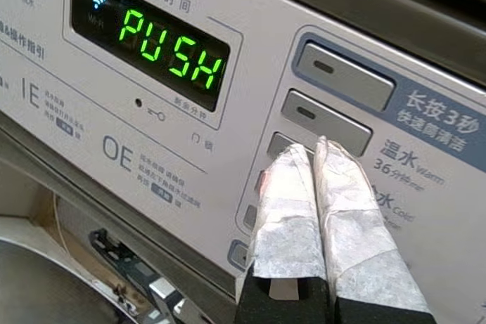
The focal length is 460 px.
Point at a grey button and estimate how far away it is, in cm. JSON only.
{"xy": [323, 67], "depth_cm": 13.5}
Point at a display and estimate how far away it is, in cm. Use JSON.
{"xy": [179, 55], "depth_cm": 16.1}
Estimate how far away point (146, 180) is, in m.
0.192
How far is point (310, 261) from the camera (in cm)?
9.0
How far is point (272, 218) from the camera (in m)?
0.100
